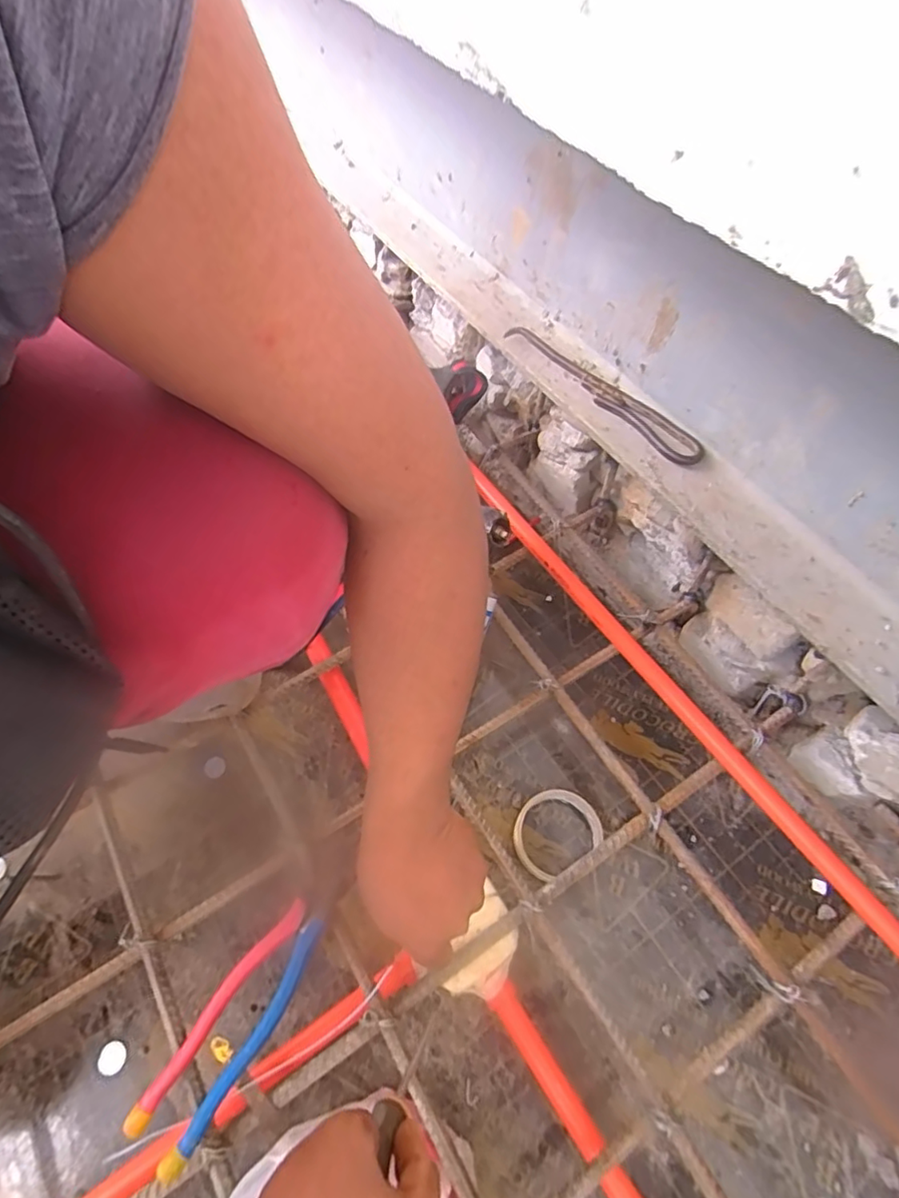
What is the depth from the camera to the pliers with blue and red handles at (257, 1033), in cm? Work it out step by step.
Edge pixels: (343, 874), (165, 1186)
True size parallel to the image plane ≈ 28.8 cm
Apparent size = √((343 - 165)² + (1186 - 874)²) = 359 px
Focal length ≈ 560 px
Depth = focal length × true size / apparent size = 560 × 28.8 / 359 = 44.9 cm
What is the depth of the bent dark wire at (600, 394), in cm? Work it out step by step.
Edge pixels: (519, 326), (699, 464)
True size parallel to the image plane ≈ 24.4 cm
Apparent size = √((699 - 519)² + (464 - 326)²) = 227 px
Depth = focal length × true size / apparent size = 560 × 24.4 / 227 = 60.2 cm
